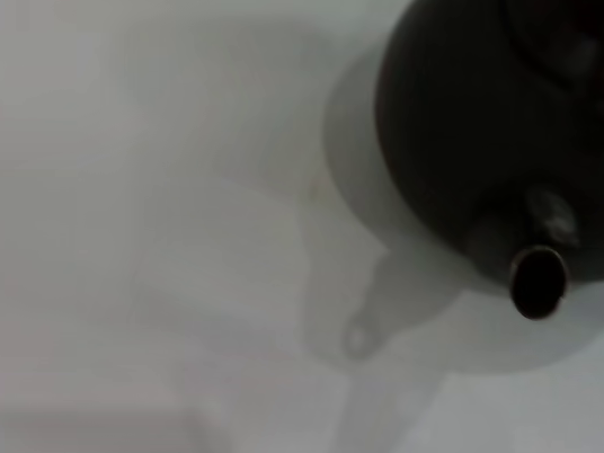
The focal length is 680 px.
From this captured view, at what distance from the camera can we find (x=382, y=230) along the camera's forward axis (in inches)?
10.94

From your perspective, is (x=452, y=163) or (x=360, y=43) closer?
(x=452, y=163)

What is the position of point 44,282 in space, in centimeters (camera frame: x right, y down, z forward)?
(-9.5, 2.1, 25.3)

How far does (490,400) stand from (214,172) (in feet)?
0.454

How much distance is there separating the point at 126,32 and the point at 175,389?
6.71 inches

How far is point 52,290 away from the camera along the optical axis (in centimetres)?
25.1

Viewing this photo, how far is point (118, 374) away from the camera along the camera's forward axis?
0.238 metres

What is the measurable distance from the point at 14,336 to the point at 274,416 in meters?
0.096

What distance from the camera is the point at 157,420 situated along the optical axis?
23.2cm

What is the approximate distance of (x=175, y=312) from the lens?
252 mm

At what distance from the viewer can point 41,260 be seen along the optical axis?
257 mm

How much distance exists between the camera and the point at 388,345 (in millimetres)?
254

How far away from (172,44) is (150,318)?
0.443ft

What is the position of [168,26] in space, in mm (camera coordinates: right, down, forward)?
(-62, -93, 322)

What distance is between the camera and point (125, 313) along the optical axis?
25.0 centimetres

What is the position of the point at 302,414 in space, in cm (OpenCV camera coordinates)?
(0.0, 6.5, 23.8)

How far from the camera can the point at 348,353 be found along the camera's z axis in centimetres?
25.1

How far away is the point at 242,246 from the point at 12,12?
16.0 centimetres

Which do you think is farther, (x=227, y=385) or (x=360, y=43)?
(x=360, y=43)

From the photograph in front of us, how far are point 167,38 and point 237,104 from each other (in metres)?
0.049
